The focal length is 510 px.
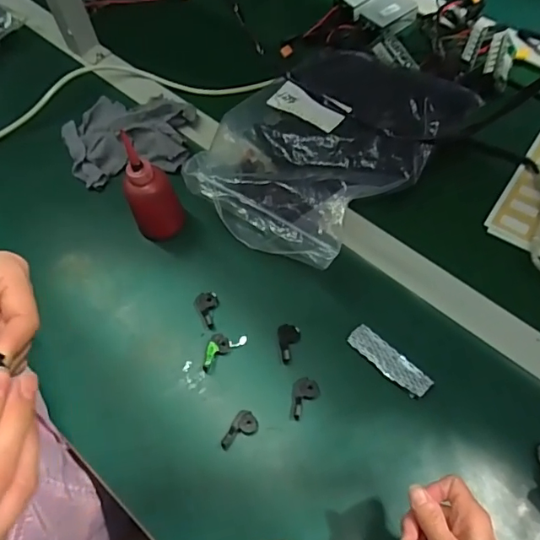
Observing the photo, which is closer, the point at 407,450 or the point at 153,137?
the point at 407,450

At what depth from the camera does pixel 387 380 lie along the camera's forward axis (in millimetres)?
566

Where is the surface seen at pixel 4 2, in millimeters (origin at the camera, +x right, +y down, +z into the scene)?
(-480, -483, 922)

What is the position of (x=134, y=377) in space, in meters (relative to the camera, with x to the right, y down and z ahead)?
(-0.162, 0.129, 0.610)

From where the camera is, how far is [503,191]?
2.287 ft

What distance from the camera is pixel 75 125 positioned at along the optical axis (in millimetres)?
767

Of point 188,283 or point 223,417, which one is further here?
point 188,283

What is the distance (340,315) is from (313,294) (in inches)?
1.64

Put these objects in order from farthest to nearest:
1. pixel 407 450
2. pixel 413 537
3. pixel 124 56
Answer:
pixel 124 56, pixel 407 450, pixel 413 537

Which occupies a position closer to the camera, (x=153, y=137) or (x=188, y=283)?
(x=188, y=283)

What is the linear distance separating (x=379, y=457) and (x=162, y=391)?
255mm

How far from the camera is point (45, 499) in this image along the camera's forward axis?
49.0 centimetres

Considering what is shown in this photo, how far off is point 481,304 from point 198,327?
337mm

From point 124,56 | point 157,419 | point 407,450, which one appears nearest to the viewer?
point 407,450

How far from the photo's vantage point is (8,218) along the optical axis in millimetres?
768

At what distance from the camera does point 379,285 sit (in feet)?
2.017

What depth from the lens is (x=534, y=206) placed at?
67.1 cm

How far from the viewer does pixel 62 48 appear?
88.5 cm

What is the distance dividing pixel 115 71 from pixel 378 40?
16.84 inches

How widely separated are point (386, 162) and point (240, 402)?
1.176 feet

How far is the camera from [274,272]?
0.641 m

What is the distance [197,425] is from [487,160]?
20.89 inches

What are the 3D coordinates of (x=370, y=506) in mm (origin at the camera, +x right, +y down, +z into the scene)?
(102, 240, 517)
